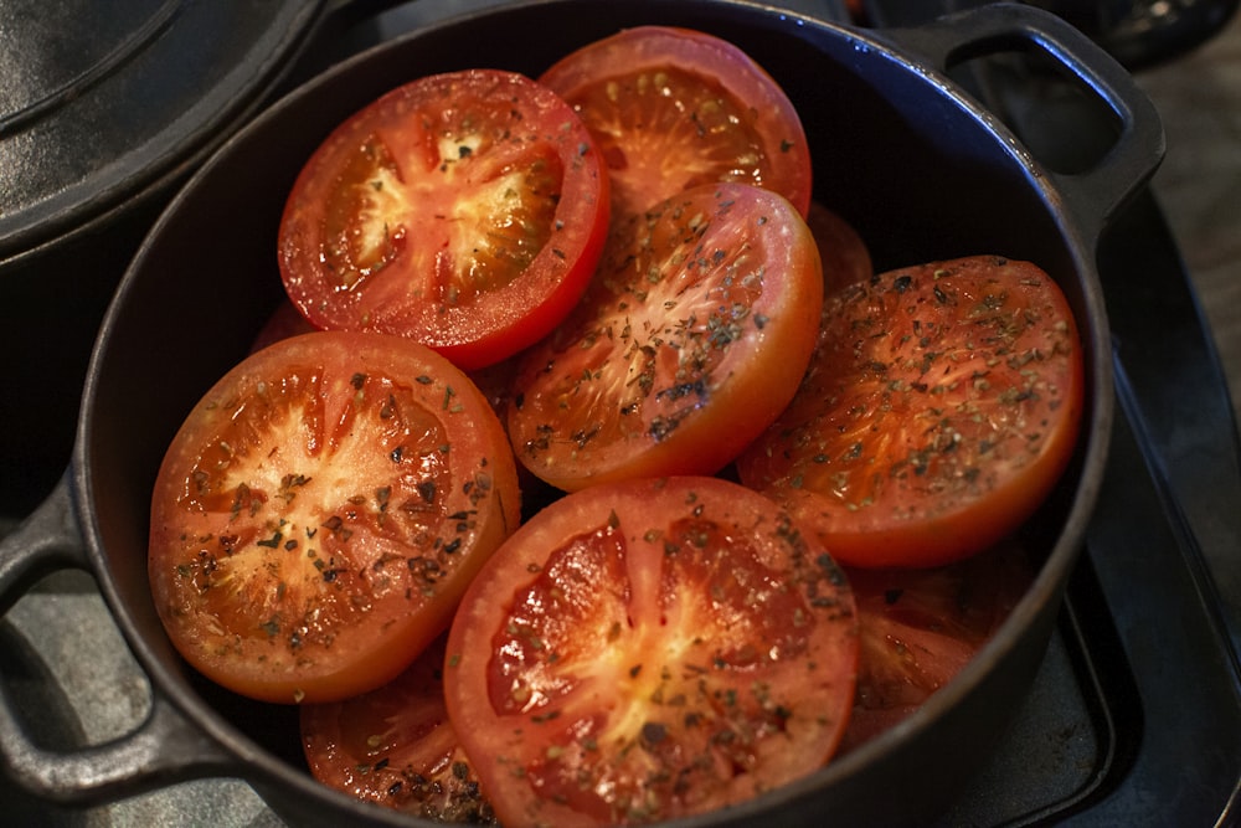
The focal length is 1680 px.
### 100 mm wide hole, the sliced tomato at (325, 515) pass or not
yes

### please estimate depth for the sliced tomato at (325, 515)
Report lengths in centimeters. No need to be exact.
31 cm

